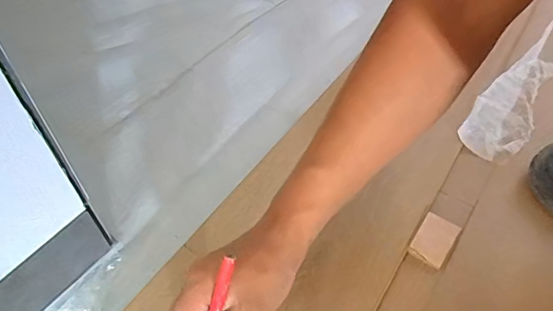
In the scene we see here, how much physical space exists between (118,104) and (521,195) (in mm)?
567

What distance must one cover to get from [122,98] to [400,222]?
451 mm

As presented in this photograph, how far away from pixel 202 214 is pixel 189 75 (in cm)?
27.3

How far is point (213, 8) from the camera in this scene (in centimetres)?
81.6

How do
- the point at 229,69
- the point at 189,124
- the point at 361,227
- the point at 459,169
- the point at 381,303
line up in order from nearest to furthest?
the point at 381,303, the point at 361,227, the point at 459,169, the point at 189,124, the point at 229,69

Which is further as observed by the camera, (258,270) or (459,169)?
(459,169)

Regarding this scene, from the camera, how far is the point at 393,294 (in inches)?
16.71

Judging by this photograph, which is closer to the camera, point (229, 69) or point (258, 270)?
point (258, 270)

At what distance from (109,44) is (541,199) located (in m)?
0.697

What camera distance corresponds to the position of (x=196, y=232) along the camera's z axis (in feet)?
1.573

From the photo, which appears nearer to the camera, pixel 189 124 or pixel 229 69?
pixel 189 124

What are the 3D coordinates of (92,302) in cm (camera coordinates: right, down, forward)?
(-18.8, 15.0, 43.1)

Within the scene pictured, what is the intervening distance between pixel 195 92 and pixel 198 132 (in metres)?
0.085

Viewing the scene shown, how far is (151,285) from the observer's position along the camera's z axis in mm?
432

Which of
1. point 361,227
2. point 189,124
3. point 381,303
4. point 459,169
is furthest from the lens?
point 189,124

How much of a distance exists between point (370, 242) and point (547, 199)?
21.5cm

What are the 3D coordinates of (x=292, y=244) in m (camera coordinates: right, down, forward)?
(0.013, 0.072, 0.342)

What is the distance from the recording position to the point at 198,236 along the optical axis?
473 millimetres

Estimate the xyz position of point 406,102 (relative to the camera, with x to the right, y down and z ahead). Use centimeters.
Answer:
(10.6, -4.4, 34.7)

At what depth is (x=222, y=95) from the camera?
0.657 metres

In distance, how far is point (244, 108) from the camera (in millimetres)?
633

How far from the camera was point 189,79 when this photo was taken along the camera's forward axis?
2.246 ft

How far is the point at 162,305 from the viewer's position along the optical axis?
0.414 metres
